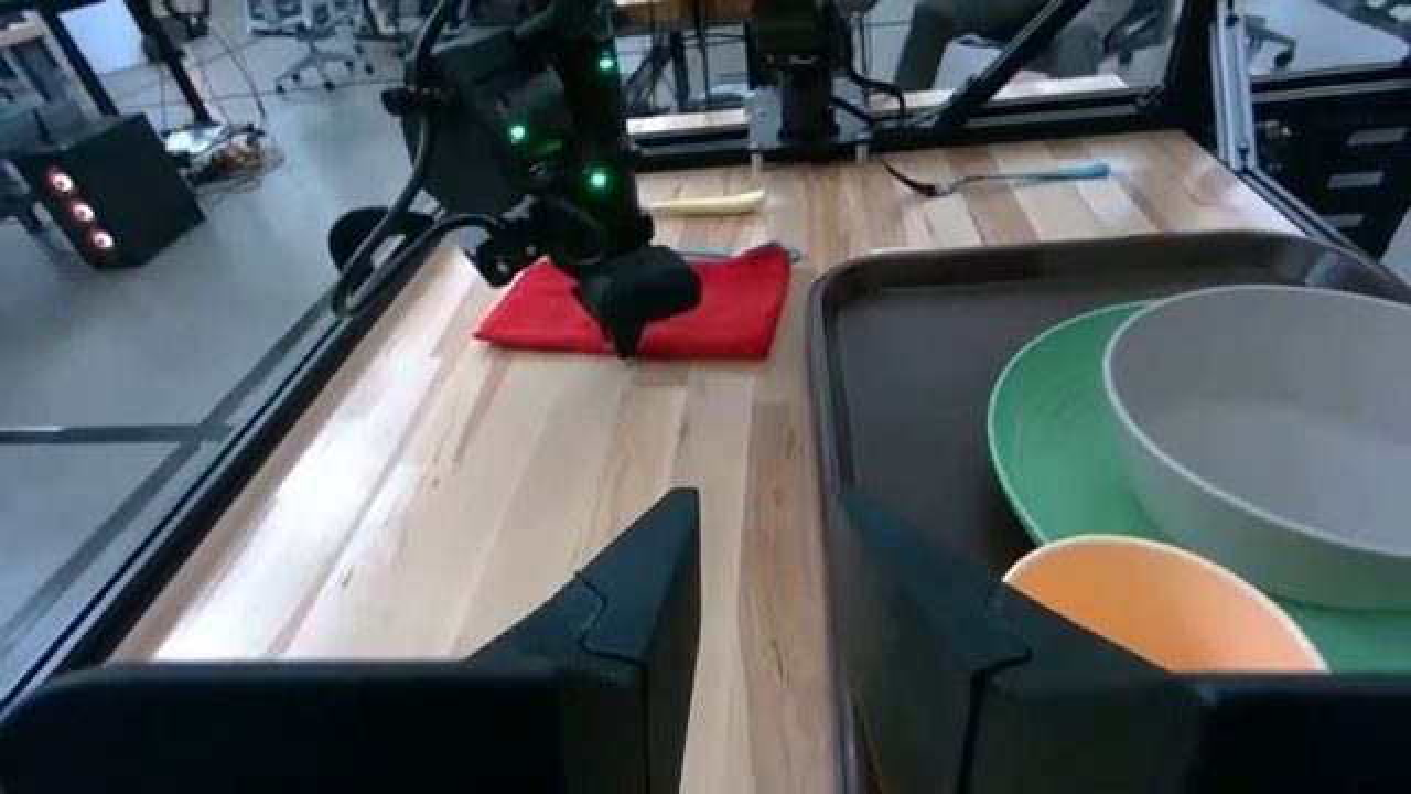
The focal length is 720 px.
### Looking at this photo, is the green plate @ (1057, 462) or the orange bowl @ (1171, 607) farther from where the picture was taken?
the green plate

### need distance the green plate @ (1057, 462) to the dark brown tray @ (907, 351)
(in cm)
13.5 cm

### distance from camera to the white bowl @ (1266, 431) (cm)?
36.2 cm

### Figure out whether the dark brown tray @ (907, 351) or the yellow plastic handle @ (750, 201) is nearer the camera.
the dark brown tray

